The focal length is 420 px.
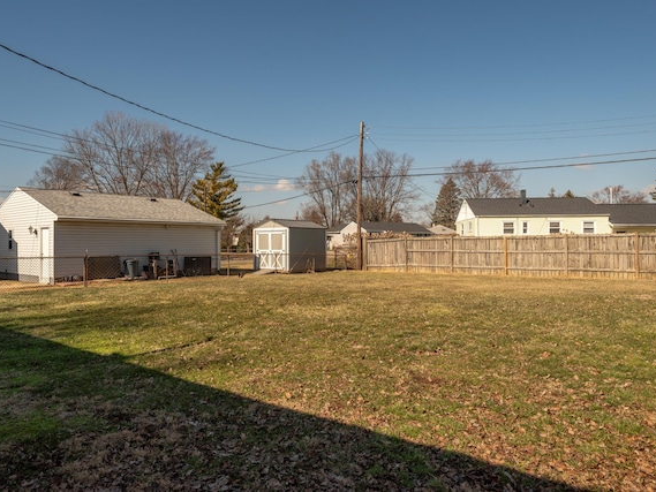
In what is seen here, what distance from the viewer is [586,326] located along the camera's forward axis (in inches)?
296

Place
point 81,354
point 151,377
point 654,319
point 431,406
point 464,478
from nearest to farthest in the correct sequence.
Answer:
point 464,478 < point 431,406 < point 151,377 < point 81,354 < point 654,319

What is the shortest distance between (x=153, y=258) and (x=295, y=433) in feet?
59.7

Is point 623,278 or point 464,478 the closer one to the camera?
point 464,478

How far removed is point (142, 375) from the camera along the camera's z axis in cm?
506

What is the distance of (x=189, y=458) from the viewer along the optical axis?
315cm

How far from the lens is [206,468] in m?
3.00

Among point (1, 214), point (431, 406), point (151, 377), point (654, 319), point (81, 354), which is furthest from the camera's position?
point (1, 214)

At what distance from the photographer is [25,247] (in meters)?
18.6

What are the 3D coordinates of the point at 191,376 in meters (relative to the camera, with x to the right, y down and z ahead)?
(-1.62, 1.55, 5.02)

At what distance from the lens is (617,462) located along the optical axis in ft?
10.2

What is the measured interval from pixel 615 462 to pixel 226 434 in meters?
2.95

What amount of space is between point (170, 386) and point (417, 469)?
291 centimetres

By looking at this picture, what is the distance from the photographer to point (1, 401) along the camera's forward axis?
4.14m

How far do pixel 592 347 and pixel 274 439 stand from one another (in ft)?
16.4

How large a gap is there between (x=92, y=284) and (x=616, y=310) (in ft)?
55.5

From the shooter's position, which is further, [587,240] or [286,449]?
[587,240]

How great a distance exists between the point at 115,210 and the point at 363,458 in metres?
19.8

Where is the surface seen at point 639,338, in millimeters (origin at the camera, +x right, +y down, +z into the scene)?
(4810, 1426, 6654)

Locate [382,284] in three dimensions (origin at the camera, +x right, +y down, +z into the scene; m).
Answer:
(2.03, 1.43, 16.02)

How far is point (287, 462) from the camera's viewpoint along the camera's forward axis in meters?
3.09

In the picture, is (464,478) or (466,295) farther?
(466,295)

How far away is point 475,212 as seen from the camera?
103 feet
